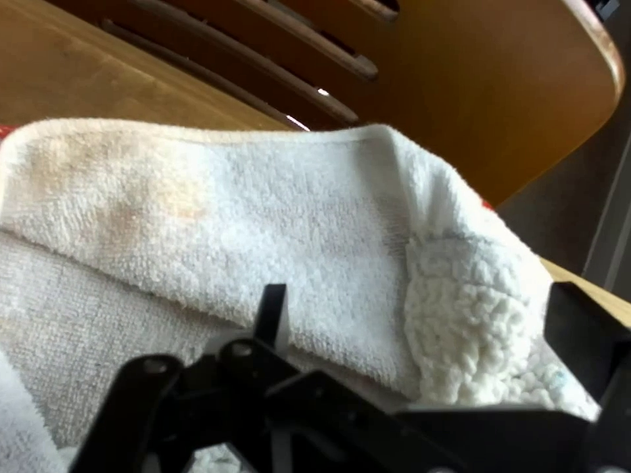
<question>As seen in the photo, which lies farther from the camera: the spot at pixel x=333, y=60 or the spot at pixel x=522, y=83?</question>
<answer>The spot at pixel x=333, y=60.</answer>
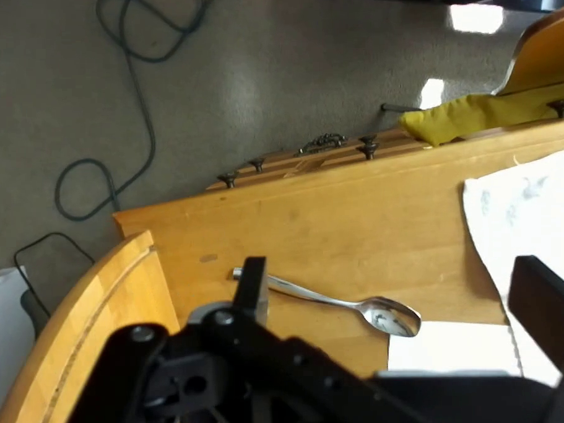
<question>As seen in the photo, which lies farther from the camera: the spot at pixel x=455, y=106 or the spot at pixel x=464, y=275?</question>
<answer>The spot at pixel x=455, y=106.</answer>
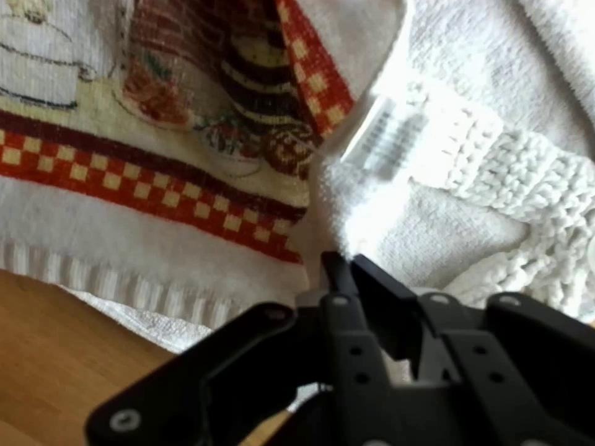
<question>As seen in the photo, which lies farther from the camera: the spot at pixel x=33, y=200 or the spot at pixel x=538, y=80?</question>
<answer>The spot at pixel x=538, y=80.</answer>
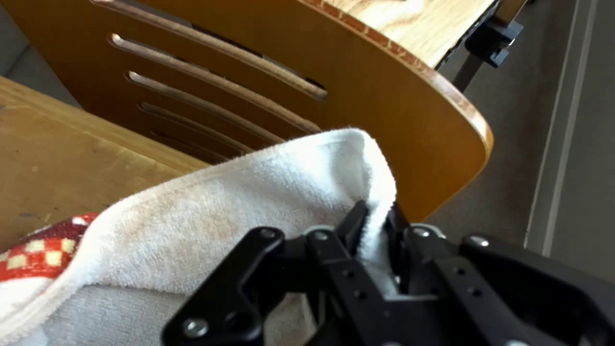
<question>As seen in the photo, which lies farther from the camera: the spot at pixel x=25, y=209 or the spot at pixel x=292, y=205?</question>
<answer>The spot at pixel x=25, y=209.</answer>
